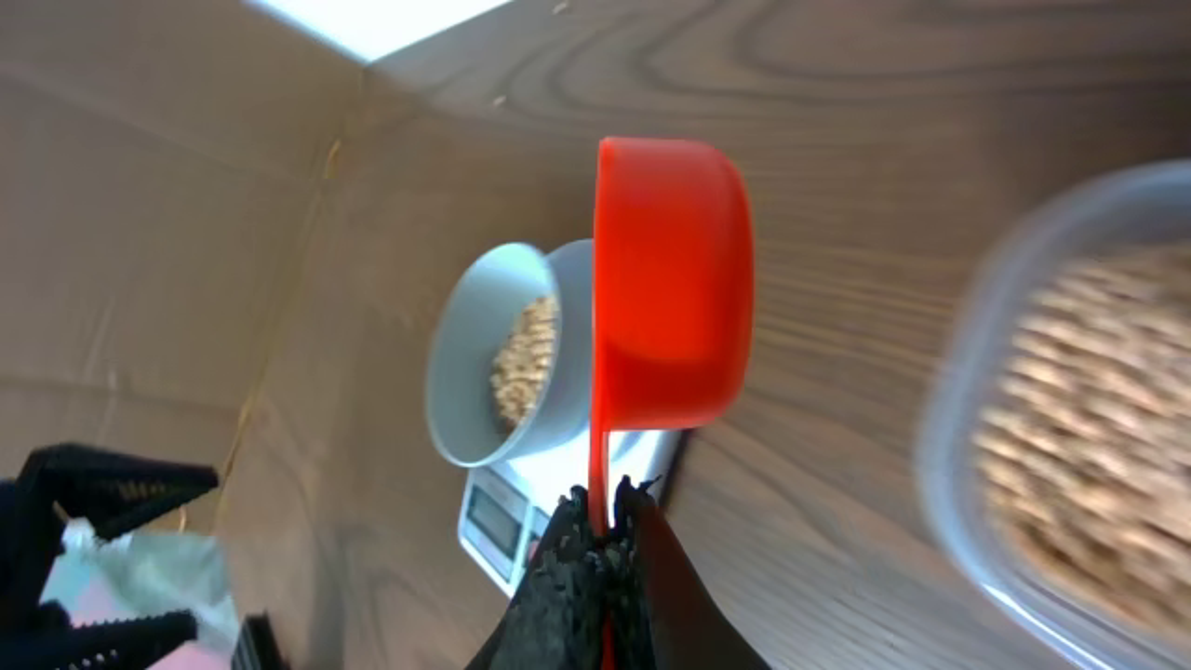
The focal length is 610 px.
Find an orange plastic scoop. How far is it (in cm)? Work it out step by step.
Pixel: (672, 276)
Endpoints: (593, 335), (748, 339)
Size in the image = sqrt((748 - 593)^2 + (339 - 335)^2) = 155 px
Actual size: about 2.7 cm
Distance = focal length * actual size / size in the image = 610 * 2.7 / 155 = 10.6 cm
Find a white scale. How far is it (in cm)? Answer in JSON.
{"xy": [514, 490], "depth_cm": 37.5}
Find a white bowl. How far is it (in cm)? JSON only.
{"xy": [514, 276], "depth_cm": 34.7}
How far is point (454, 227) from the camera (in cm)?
58.1
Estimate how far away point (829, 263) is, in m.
0.279
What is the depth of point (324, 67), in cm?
95.0
